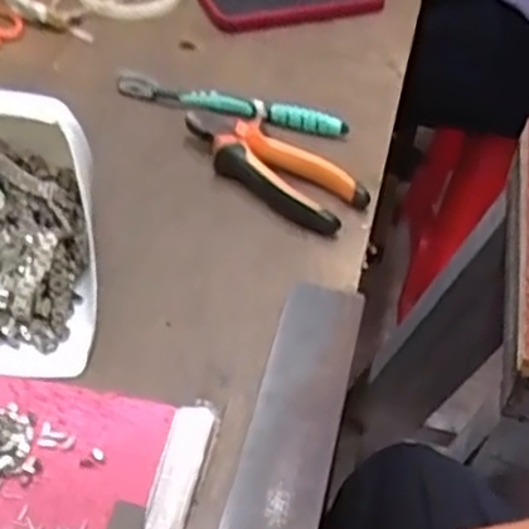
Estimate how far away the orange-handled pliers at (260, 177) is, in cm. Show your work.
Opposite edges: (188, 114), (363, 211)
Actual span parallel to the image plane: about 14.6 cm
Span in the image = sqrt((363 - 188)^2 + (211 - 114)^2) = 200 px
Focal length: about 830 px
Distance from the camera = focal length * actual span / span in the image = 830 * 14.6 / 200 = 60.6 cm
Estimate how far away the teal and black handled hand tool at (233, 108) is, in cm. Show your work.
Opposite edges: (117, 80), (350, 129)
Actual span parallel to the image plane: about 18.8 cm
Span in the image = sqrt((350 - 117)^2 + (129 - 80)^2) = 238 px
Distance from the camera = focal length * actual span / span in the image = 830 * 18.8 / 238 = 65.6 cm
